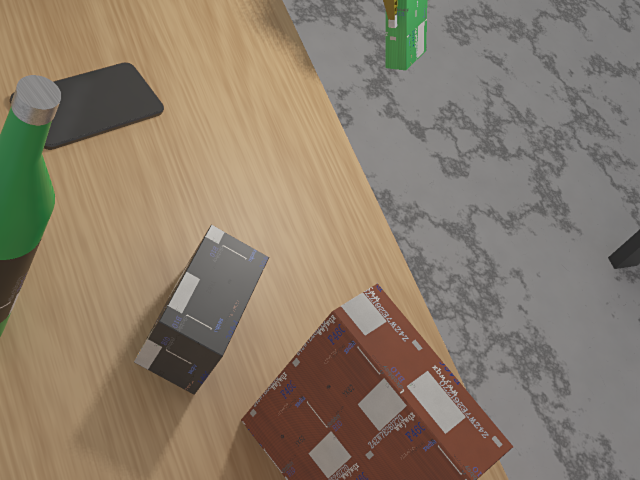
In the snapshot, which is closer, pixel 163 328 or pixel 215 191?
pixel 163 328

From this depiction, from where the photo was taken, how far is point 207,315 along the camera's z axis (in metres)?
0.955

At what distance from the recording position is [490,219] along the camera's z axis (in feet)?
7.803

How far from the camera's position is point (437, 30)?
269.8cm

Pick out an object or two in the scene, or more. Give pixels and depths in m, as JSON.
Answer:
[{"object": "box", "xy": [202, 311], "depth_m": 0.955}]

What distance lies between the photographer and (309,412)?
3.026ft

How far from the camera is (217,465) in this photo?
37.91 inches

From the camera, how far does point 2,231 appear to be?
0.783 m

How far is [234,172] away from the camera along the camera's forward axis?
1173 millimetres

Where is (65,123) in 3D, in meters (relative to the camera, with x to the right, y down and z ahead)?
(-0.261, -0.120, 1.100)

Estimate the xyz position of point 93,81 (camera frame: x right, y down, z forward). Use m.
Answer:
(-0.243, -0.170, 1.149)

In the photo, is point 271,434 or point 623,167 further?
point 623,167

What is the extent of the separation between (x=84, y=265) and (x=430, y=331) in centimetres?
38.0

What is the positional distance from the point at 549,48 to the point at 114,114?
1.961m

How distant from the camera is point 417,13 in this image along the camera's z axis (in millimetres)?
1312

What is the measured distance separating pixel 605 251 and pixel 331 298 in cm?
150.5

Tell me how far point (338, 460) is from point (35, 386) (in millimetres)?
271

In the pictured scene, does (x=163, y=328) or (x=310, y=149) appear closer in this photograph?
(x=163, y=328)
